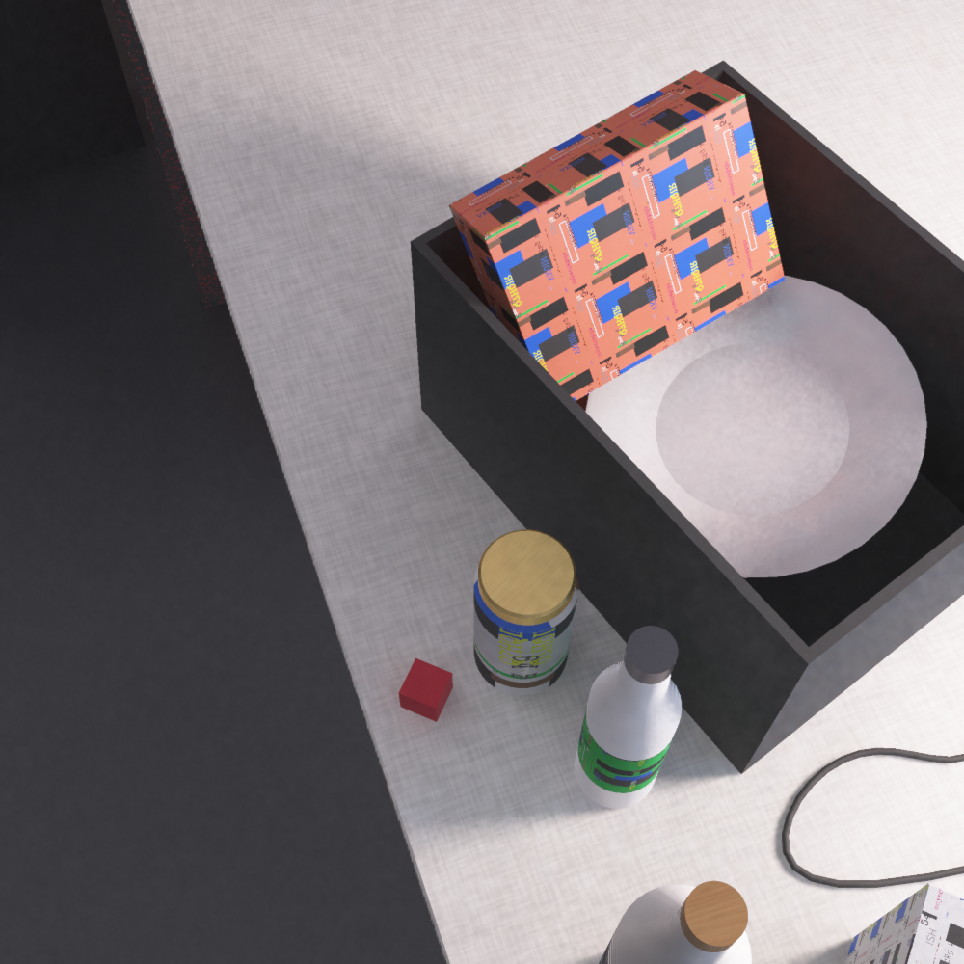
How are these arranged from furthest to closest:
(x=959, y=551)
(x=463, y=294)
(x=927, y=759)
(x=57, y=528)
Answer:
(x=57, y=528)
(x=927, y=759)
(x=463, y=294)
(x=959, y=551)

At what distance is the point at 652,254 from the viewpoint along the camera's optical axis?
2.975 feet

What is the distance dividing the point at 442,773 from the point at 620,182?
1.445 feet

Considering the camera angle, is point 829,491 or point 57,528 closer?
point 829,491

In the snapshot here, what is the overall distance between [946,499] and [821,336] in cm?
19.3

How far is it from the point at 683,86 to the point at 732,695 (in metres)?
0.425

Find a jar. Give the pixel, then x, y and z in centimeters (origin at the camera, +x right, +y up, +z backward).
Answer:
(523, 611), at (2.8, -8.6, -85.4)

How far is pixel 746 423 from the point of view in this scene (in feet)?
3.182

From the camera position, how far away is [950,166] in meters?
1.245

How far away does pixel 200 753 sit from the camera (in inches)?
71.33

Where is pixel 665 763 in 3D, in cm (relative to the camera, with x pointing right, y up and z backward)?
(13.6, -20.8, -95.4)

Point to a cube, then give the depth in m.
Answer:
(426,689), 0.950 m

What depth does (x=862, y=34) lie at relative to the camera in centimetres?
133.4

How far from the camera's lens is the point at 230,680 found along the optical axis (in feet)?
6.119

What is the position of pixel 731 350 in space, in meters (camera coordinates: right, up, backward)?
(0.192, 0.101, -0.995)

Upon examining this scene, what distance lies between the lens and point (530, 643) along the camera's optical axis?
0.884 metres

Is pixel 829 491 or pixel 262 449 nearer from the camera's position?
pixel 829 491

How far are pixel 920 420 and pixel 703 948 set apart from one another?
465 mm

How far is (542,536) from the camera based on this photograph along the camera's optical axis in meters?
0.882
